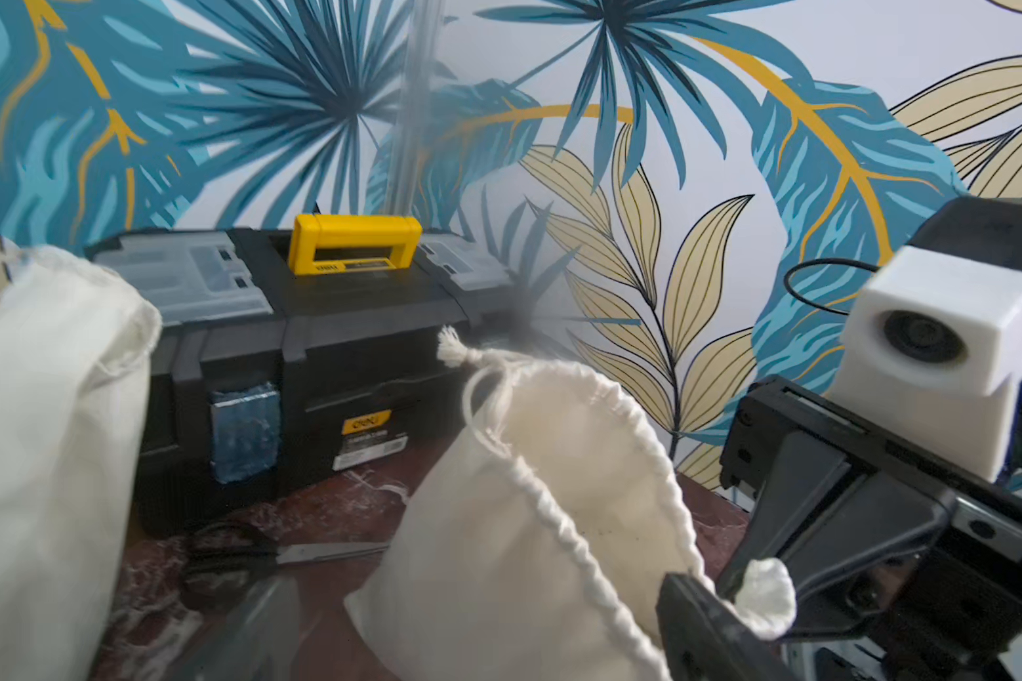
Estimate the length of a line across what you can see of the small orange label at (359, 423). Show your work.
Real span ≈ 4.8 cm
Endpoints: (342, 428), (389, 416)
Span in pixels = √((389 - 342)² + (428 - 416)²) = 49 px
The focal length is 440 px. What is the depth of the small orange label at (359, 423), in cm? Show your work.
Depth = focal length × real span / span in pixels = 440 × 4.8 / 49 = 43.1 cm
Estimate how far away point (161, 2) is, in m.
0.392
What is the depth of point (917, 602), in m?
0.163
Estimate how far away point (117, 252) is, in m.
0.347
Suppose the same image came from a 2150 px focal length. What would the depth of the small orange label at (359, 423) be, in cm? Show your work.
Depth = focal length × real span / span in pixels = 2150 × 4.8 / 49 = 210.6 cm
